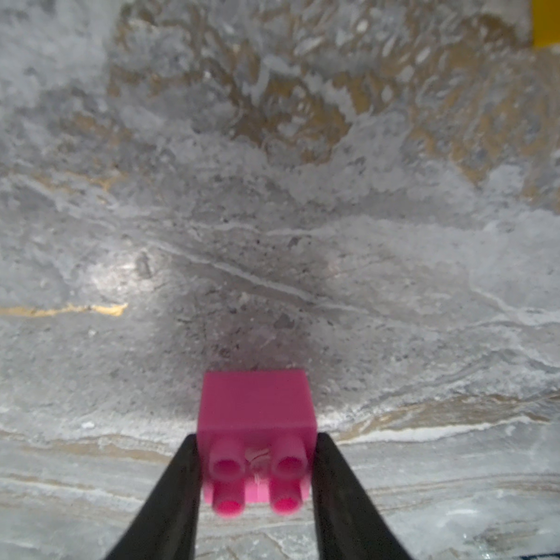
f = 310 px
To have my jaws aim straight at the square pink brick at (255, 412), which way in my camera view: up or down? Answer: Up from the camera's view.
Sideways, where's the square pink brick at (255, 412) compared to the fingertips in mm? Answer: Around 2 mm to the left.
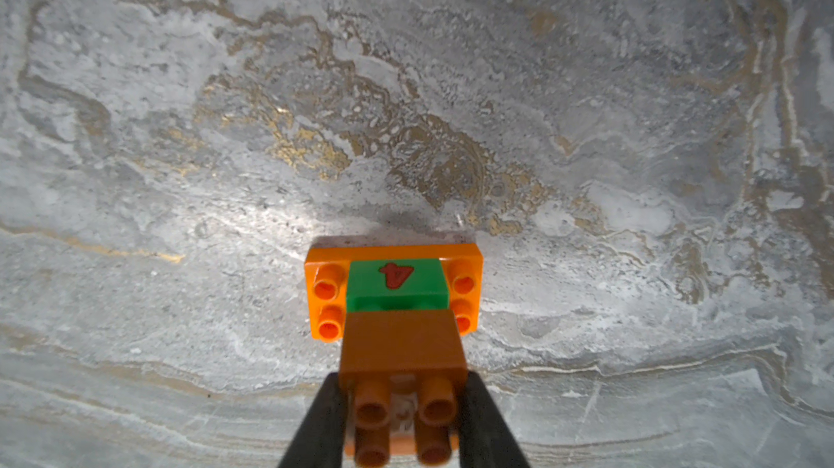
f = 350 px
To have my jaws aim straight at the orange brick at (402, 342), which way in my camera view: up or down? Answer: Up from the camera's view.
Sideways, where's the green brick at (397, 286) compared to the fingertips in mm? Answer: Around 3 mm to the left.
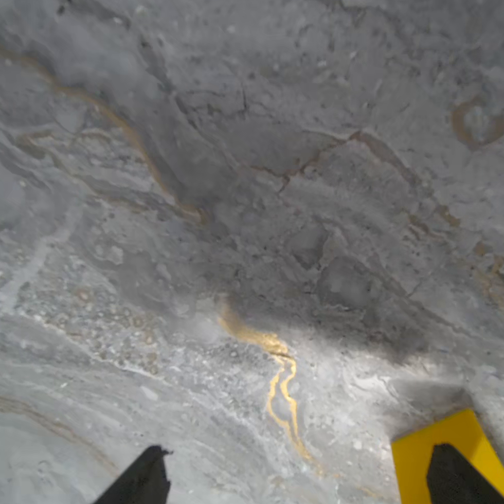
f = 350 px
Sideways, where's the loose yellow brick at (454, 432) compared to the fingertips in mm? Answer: Around 51 mm to the right.
